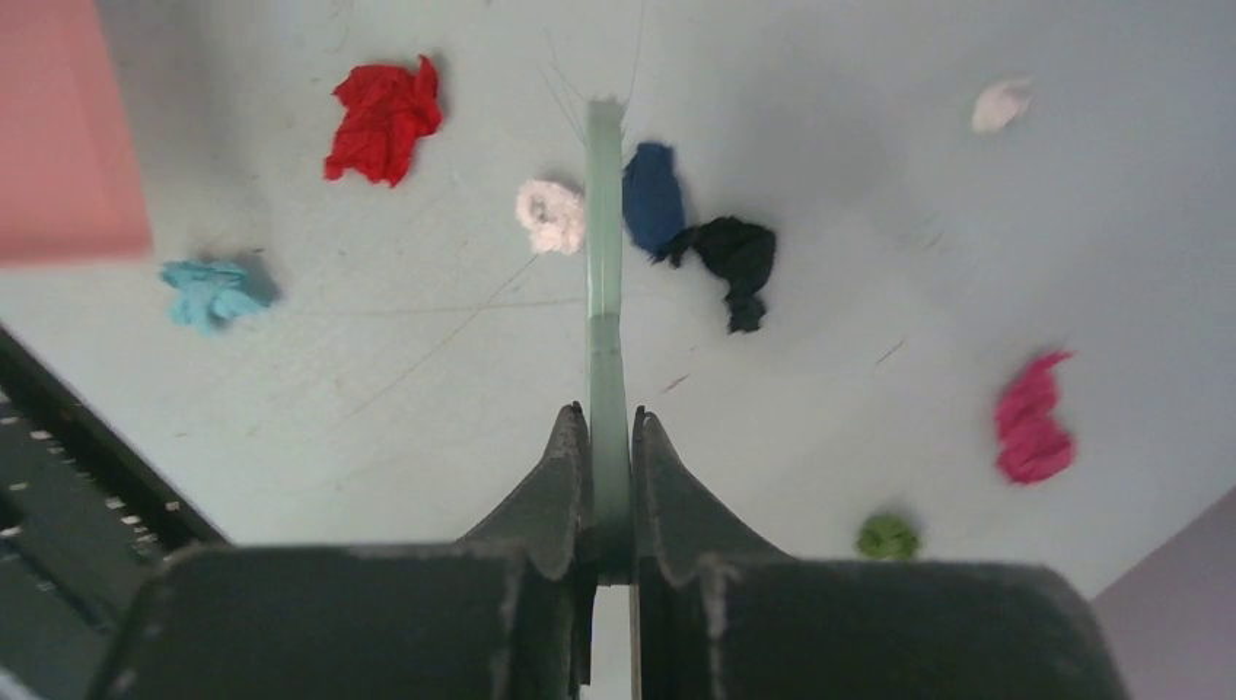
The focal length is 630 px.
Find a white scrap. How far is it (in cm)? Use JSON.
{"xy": [1002, 102], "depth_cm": 37.5}
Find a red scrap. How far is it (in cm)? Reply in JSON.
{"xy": [388, 95], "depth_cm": 33.6}
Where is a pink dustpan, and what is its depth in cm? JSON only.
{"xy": [70, 178], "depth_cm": 33.2}
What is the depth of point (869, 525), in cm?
40.8
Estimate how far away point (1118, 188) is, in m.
0.394
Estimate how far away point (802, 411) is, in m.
0.397
